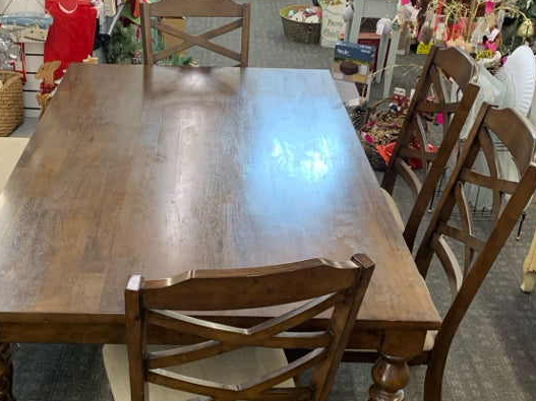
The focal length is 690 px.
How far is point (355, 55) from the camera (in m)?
4.375
